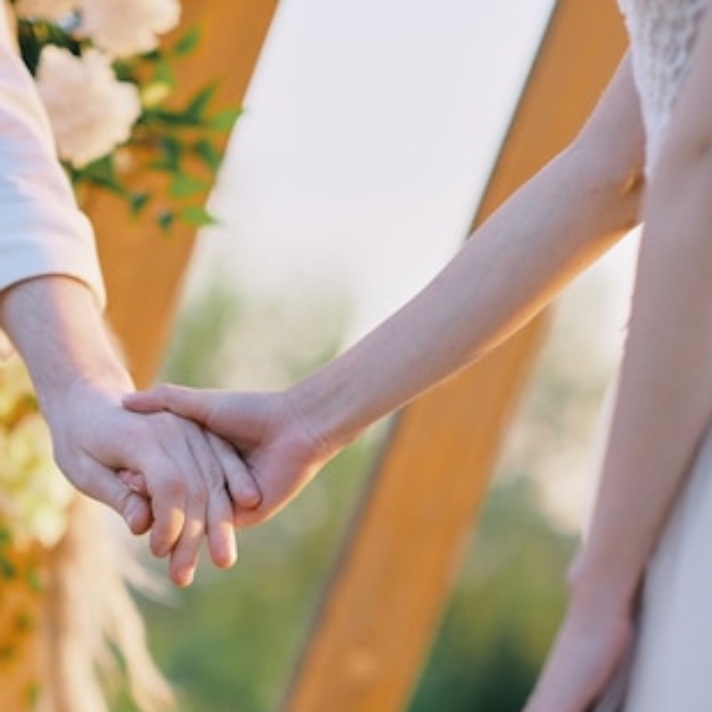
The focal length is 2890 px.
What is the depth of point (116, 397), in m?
1.641
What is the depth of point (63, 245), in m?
1.602
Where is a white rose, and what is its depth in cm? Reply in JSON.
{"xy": [86, 102], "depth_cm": 194.7}
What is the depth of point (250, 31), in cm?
242.5
